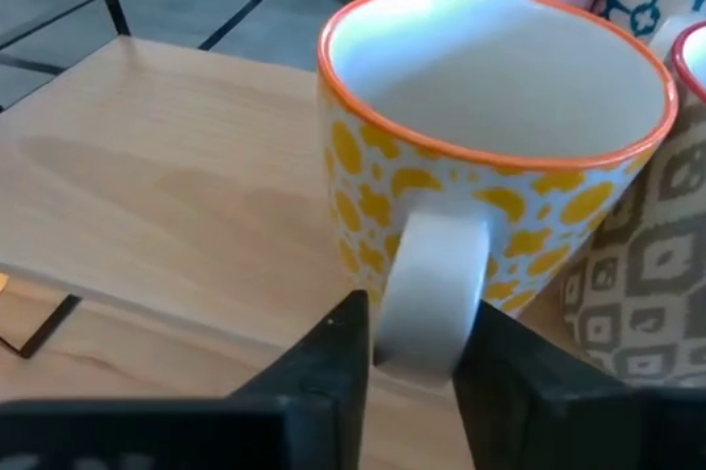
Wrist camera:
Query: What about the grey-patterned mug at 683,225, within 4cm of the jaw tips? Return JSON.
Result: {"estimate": false}
